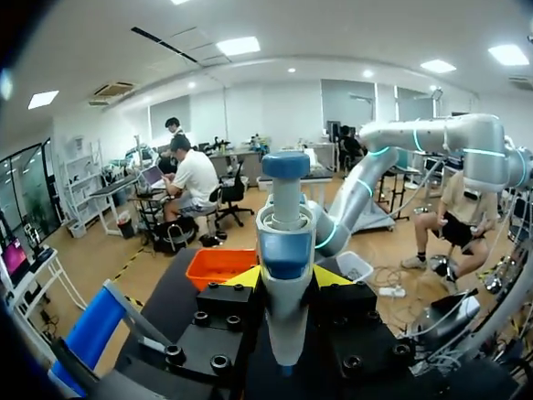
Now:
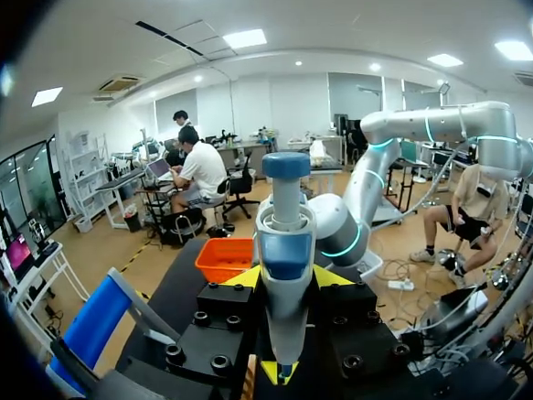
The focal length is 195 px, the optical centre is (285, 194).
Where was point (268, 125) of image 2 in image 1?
[260, 133]
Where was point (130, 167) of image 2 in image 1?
[123, 174]
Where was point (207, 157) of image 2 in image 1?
[199, 166]
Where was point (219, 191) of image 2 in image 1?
[211, 200]
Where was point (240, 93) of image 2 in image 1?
[234, 100]
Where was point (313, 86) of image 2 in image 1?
[305, 93]
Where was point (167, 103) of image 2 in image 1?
[161, 109]
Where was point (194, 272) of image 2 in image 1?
[185, 281]
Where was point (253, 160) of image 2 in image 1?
[246, 167]
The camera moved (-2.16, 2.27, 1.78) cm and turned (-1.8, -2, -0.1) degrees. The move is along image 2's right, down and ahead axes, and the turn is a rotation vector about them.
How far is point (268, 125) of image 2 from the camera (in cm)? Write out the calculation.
In image 1: (260, 133)
Lens distortion: small
With the camera's turn undone = (260, 133) rotated by (1.8, 2, 0.1) degrees = (267, 126)
Shift in x = 267 - 268 = -1 px, too small to triangulate
Estimated depth ≈ 486.7 cm
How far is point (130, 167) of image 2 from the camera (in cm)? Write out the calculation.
In image 1: (123, 174)
Lens distortion: too large to triangulate
Estimated depth ≈ 286.8 cm
